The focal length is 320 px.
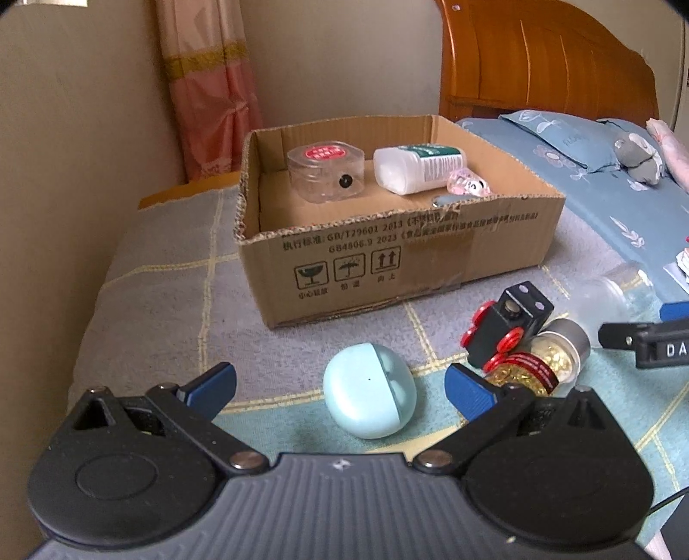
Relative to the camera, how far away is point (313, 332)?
8.73 inches

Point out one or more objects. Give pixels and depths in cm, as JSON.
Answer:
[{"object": "pale blue round case", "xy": [368, 396], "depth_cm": 16.4}, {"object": "cardboard box", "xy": [430, 266], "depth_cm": 21.8}, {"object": "pink curtain", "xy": [210, 87], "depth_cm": 63.7}, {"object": "white bottle", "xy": [415, 169], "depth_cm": 28.5}, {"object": "red label", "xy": [325, 152], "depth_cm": 31.4}, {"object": "pink pig toy", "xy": [467, 186], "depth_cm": 28.4}]

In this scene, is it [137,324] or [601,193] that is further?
[601,193]

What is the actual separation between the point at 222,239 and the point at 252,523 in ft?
0.97

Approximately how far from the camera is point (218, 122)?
2.363 feet

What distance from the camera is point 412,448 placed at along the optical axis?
0.16 metres

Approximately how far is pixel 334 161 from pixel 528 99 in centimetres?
117.6

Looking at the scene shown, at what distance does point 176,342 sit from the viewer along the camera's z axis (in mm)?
216

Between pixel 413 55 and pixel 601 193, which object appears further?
pixel 413 55

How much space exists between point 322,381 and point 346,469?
0.13 meters

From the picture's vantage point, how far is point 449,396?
12.4cm

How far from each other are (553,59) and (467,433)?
5.015 feet

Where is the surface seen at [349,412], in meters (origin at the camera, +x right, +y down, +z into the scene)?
(0.004, 0.065, 0.161)

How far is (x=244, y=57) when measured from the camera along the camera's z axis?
0.66m

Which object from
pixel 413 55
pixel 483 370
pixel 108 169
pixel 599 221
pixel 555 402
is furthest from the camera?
pixel 413 55

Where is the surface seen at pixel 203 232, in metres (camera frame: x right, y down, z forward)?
(-0.146, -0.060, 0.313)

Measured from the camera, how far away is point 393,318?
0.23 m

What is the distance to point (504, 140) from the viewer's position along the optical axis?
2.700 feet
